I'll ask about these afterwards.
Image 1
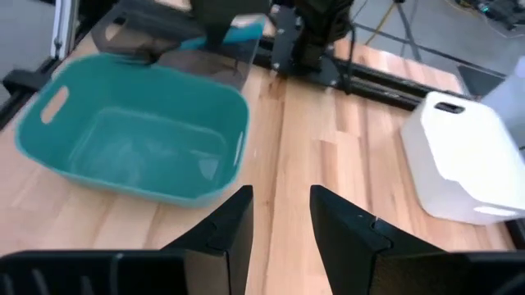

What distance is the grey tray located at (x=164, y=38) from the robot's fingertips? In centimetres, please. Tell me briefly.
Approximately 44.5 cm.
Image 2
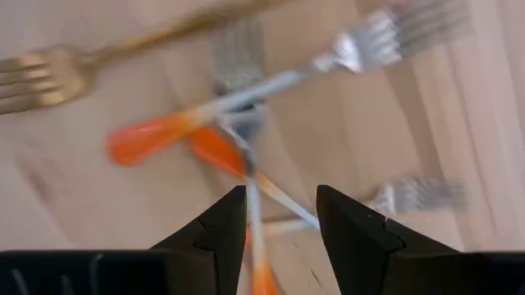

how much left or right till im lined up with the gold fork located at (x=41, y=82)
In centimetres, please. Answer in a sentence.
It's 12.3 cm to the left.
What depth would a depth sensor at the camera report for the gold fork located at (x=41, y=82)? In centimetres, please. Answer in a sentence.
It's about 13.4 cm away.
